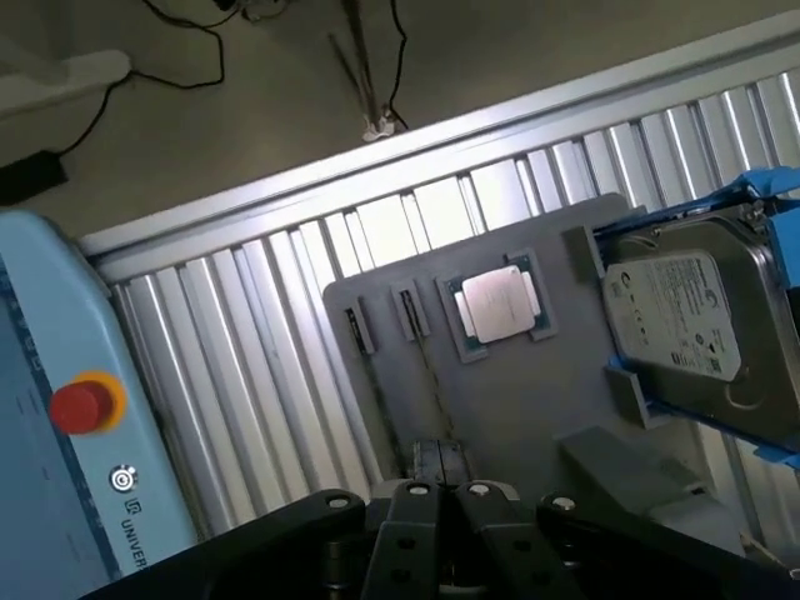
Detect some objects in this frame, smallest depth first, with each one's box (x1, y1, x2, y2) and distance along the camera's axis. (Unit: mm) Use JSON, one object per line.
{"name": "silver hard drive", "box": [602, 204, 800, 451], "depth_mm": 216}
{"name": "black power adapter", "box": [0, 150, 68, 206], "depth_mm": 1152}

